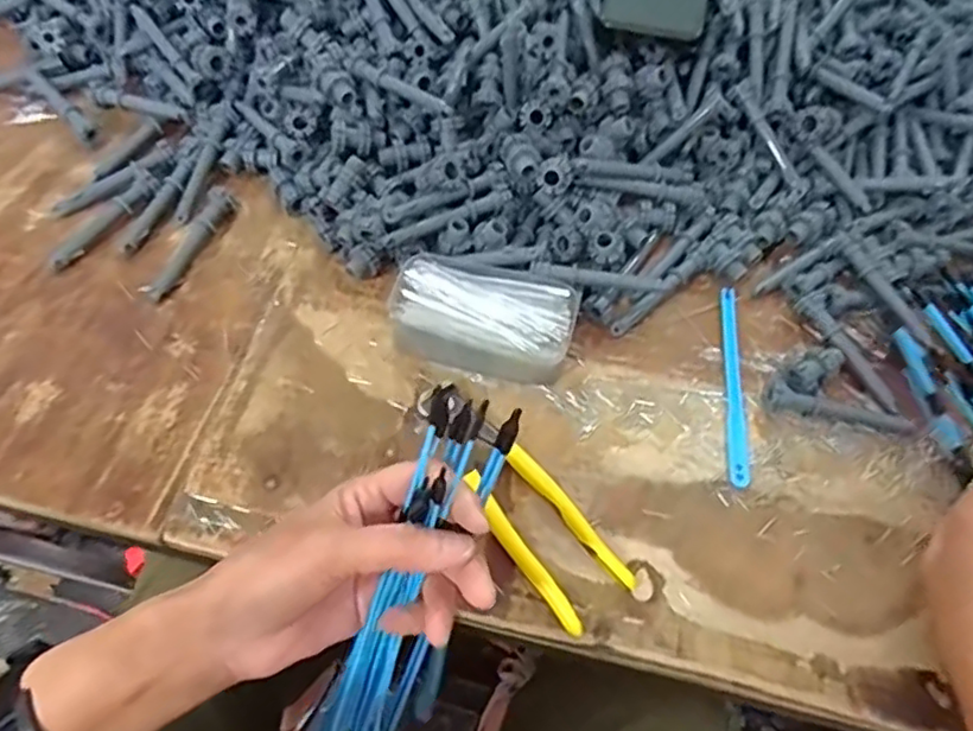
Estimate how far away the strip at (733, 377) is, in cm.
45.3
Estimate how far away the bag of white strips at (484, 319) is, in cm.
45.5
